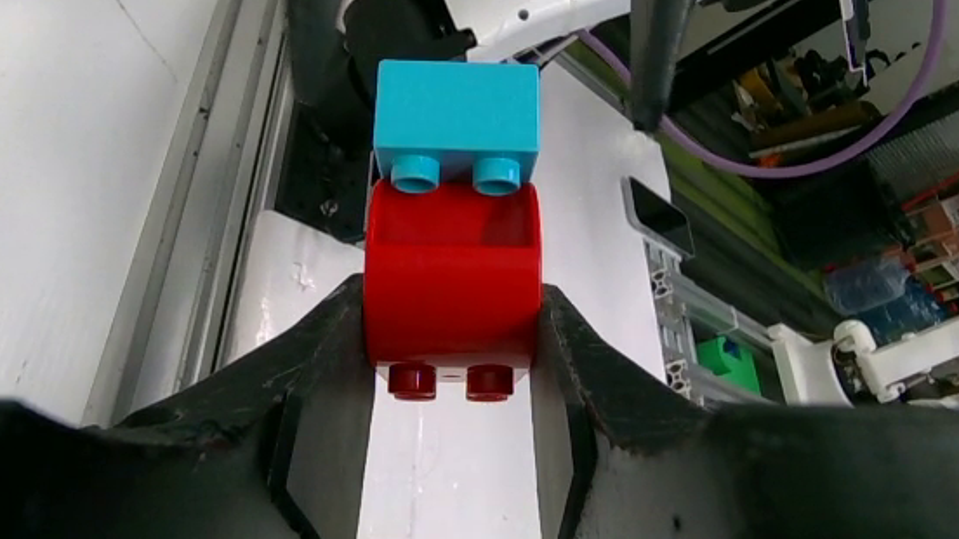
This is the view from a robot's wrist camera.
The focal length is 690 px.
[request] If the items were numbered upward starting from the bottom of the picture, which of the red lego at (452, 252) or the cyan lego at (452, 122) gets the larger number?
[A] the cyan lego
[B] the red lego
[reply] A
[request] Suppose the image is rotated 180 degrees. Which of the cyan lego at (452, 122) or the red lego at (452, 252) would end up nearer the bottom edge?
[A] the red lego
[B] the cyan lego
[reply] B
